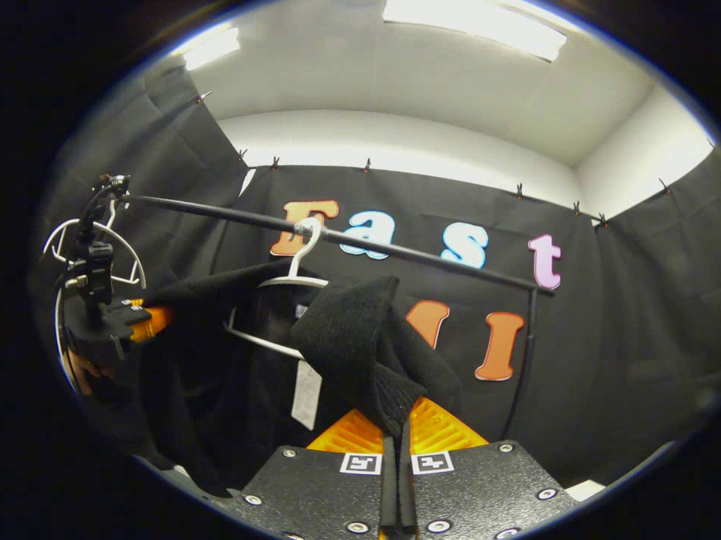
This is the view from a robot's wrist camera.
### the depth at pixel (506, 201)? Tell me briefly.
0.989 meters, roughly.

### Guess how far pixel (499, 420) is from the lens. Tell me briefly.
0.638 meters, roughly.

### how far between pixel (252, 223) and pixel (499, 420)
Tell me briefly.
Roughly 1.050 meters in a straight line.

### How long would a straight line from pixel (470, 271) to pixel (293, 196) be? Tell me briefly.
I get 1.129 meters.

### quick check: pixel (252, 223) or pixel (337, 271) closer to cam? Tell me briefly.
Pixel (252, 223) is closer.

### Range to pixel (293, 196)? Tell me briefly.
The depth is 1.230 meters.

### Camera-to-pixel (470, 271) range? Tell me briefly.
Looks like 0.359 meters.

